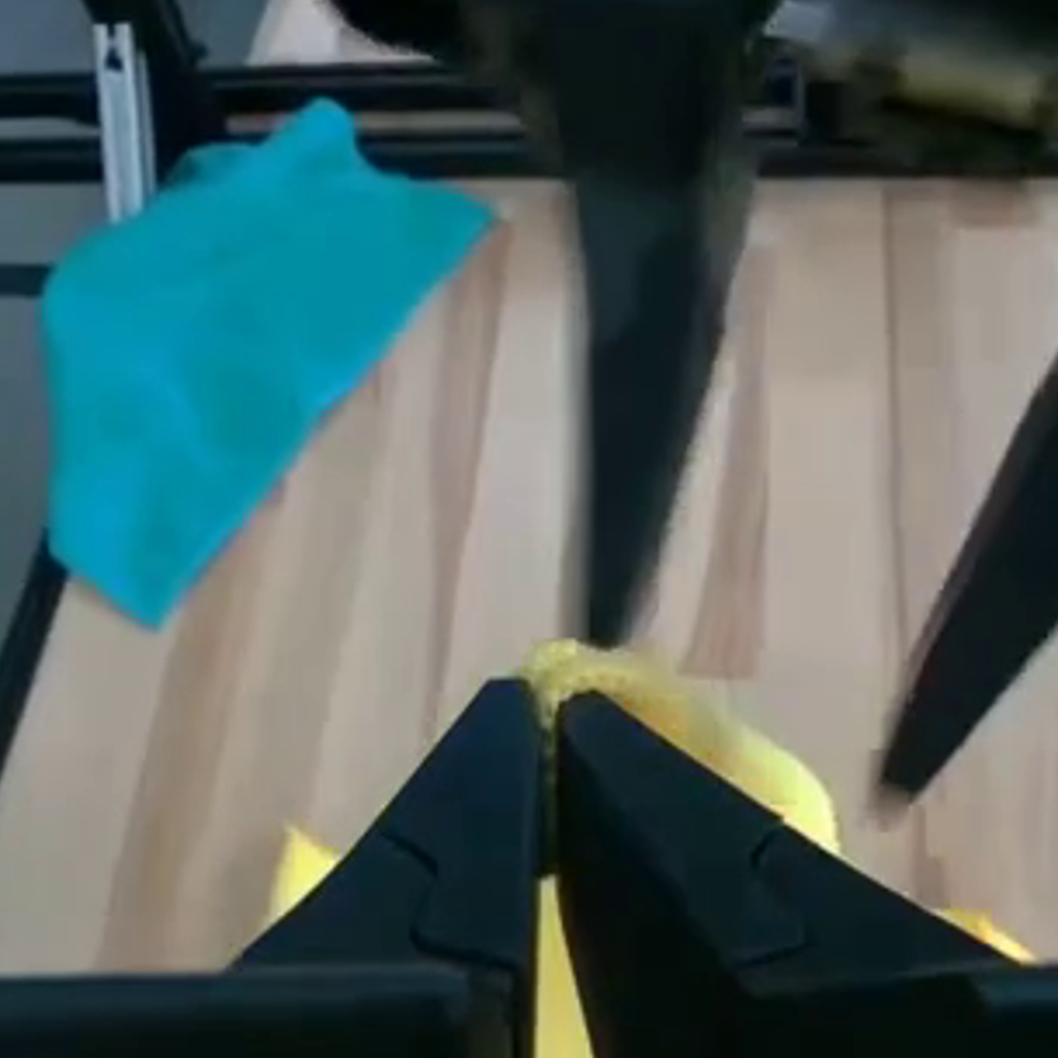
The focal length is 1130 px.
how long the cloth seen at <230, 303> in real life
253 mm.

Is the cloth seen at <230, 303>'s width bigger than 260 mm? Yes or no?
No.

i need the depth for the cloth seen at <230, 303>
586 mm.

